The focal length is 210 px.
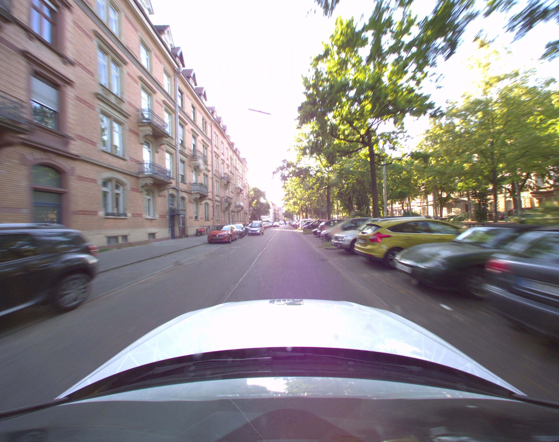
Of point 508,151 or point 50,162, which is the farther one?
point 508,151

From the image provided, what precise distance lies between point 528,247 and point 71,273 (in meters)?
7.24

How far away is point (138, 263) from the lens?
8.50 metres

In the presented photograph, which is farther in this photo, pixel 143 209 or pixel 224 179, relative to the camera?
pixel 224 179

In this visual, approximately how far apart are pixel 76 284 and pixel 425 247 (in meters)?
7.29

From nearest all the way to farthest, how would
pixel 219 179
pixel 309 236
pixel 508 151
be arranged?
pixel 508 151, pixel 309 236, pixel 219 179

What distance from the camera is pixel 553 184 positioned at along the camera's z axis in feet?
93.5

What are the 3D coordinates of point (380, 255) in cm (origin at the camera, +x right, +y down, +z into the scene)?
(287, 105, 620)

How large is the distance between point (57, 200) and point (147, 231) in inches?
224

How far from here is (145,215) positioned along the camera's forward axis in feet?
48.9

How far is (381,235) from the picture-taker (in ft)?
20.5

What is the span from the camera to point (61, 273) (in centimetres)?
385

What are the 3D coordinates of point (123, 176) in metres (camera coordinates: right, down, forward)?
(-9.85, -2.65, 12.87)

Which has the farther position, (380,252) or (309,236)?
(309,236)

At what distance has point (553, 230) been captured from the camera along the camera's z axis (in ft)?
7.51

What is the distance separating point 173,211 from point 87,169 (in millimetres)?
8469

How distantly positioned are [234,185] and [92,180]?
104ft

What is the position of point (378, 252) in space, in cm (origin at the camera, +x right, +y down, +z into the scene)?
(283, 96, 623)

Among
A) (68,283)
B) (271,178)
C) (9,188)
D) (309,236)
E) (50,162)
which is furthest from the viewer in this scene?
(271,178)

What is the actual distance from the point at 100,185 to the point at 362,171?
65.3 feet

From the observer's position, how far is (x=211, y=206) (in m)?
28.4

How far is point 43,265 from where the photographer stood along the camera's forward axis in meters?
3.63

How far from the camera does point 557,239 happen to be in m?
2.22
